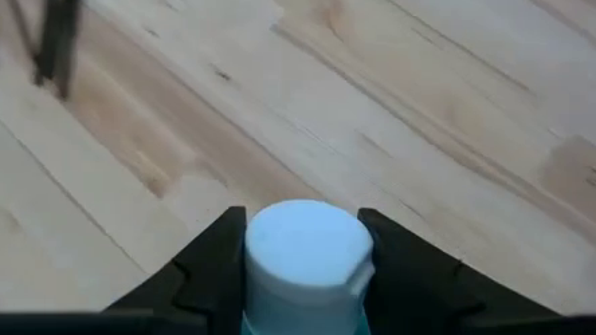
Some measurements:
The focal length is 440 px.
Q: Can you tell how far the surface at (329, 274) is from the camera, in centimetres? Answer in JSON.
A: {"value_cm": 8.5}
Q: how far away is the surface at (32, 232) from the surface at (153, 19)
(Unit: centimetres) Answer in JSON.
A: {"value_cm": 19.6}
Q: What's the distance from my viewpoint to the surface at (32, 232), in centimetres? Answer in JSON.
A: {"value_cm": 31.9}
Q: Do you think the surface at (153, 19) or the surface at (538, 145) is closer to the camera? Answer in JSON.
A: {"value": "surface at (538, 145)"}
Q: What's the distance from my viewpoint to the surface at (573, 3), in centimetres? Answer in JSON.
A: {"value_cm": 32.7}
Q: Checking: how far is the surface at (573, 3) from the surface at (191, 312), in centimetres? Answer in JSON.
A: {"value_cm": 36.9}
Q: Estimate how far from the lens the surface at (191, 312) is. (Unit: centimetres) Answer in JSON.
A: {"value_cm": 5.9}
Q: The surface at (380, 109) — depth, in centimetres? Answer in JSON.
A: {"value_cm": 32.0}
